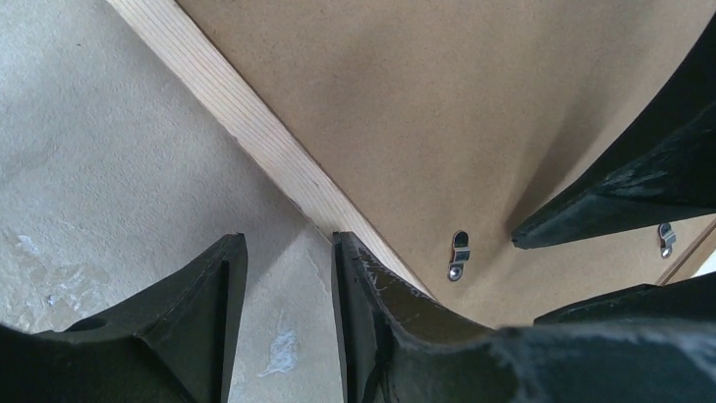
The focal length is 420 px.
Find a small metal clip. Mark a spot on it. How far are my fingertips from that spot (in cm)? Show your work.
Where the fingertips would meet: pixel (289, 242), depth: about 14.8 cm
Small metal clip: pixel (460, 256), depth: about 18.4 cm
Forward = object depth - fingertip depth = 18.4 - 14.8 = 3.6 cm
Right of the fingertips: about 7.2 cm
Down from the fingertips: about 1.2 cm
Distance = sqrt(forward^2 + right^2 + down^2) = sqrt(3.6^2 + 7.2^2 + 1.2^2) = 8.1 cm
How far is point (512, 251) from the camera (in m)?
0.193
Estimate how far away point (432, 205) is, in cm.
17.4
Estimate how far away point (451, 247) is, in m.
0.181
